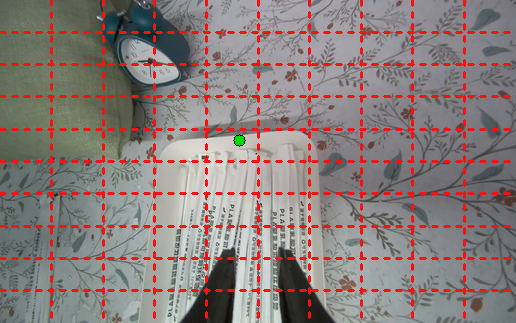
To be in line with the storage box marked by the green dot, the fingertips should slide 20 millimetres left.
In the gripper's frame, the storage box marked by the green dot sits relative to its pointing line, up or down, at 10 millimetres up.
